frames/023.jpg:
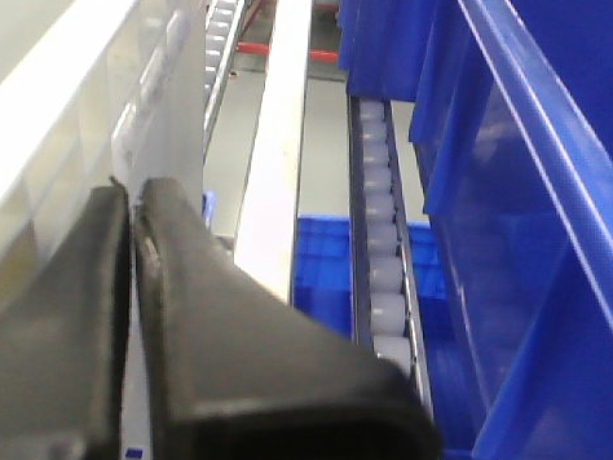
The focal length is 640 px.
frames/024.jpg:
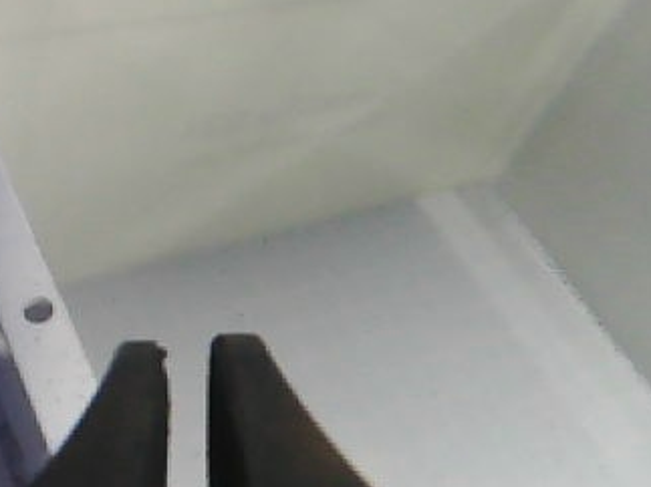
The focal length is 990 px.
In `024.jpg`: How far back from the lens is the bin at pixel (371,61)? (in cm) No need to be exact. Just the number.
43

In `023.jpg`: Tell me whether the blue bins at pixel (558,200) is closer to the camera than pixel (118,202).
No.

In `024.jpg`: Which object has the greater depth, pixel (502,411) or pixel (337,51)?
pixel (502,411)

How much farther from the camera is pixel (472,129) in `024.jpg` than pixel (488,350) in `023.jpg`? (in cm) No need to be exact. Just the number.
21

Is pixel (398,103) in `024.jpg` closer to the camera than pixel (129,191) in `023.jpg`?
No.

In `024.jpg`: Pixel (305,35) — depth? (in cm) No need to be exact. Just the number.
39

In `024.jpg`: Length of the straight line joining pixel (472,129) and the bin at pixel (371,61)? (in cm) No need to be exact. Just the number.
11

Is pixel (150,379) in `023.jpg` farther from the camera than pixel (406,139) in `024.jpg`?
No.

